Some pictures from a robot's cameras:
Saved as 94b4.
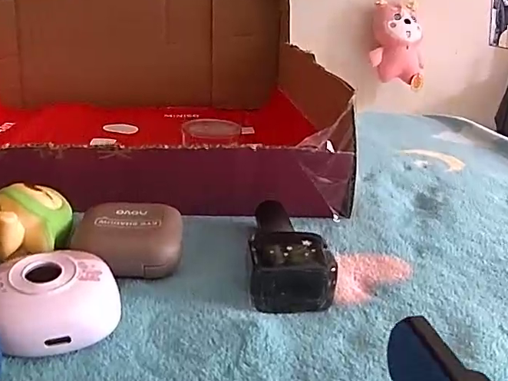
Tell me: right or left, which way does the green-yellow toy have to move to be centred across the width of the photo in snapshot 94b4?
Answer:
right
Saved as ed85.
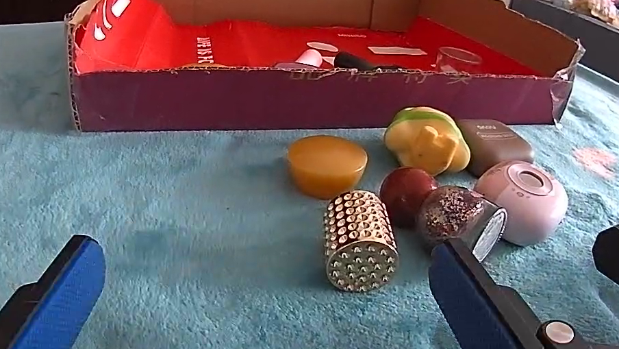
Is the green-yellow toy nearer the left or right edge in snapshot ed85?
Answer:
right
